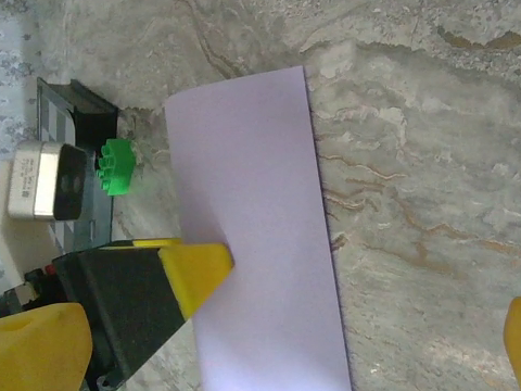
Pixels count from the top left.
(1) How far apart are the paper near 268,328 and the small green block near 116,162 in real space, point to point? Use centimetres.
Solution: 23.8
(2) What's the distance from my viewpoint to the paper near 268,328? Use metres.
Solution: 0.250
